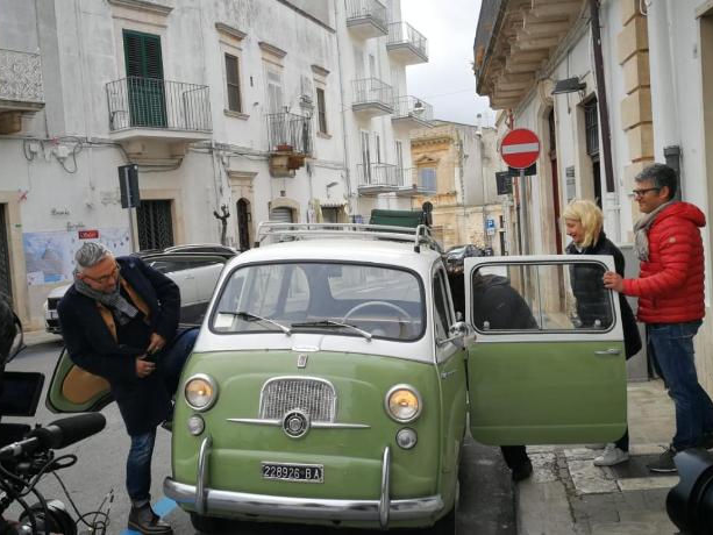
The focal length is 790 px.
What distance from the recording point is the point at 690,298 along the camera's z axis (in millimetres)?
5063

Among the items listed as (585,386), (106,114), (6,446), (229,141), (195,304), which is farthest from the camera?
(229,141)

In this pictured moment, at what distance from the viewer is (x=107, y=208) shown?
2021cm

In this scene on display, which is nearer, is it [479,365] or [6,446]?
[6,446]

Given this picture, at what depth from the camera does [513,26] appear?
43.7ft

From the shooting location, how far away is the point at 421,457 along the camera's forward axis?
13.8 ft

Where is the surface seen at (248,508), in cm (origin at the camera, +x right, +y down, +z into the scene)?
(-57, 128, 419)

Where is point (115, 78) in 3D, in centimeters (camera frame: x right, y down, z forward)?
(-630, -494, 2062)

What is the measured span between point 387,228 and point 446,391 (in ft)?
5.86

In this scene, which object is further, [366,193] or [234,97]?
[366,193]

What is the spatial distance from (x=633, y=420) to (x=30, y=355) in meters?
10.8

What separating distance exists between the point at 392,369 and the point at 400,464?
20.3 inches

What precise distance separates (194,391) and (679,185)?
5177mm

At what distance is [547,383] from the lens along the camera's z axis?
5088 mm

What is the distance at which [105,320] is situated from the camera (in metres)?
4.87

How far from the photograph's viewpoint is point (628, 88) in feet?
28.4

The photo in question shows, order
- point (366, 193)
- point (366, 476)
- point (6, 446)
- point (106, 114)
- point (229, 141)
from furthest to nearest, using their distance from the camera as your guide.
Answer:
point (366, 193) > point (229, 141) > point (106, 114) > point (366, 476) > point (6, 446)

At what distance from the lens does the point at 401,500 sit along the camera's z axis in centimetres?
411

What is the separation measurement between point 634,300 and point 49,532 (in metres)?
6.77

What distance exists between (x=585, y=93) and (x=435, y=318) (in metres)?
7.76

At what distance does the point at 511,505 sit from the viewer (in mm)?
5508

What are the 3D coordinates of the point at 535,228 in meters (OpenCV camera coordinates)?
(4.09, -0.89, 18.11)

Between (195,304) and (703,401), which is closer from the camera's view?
(703,401)
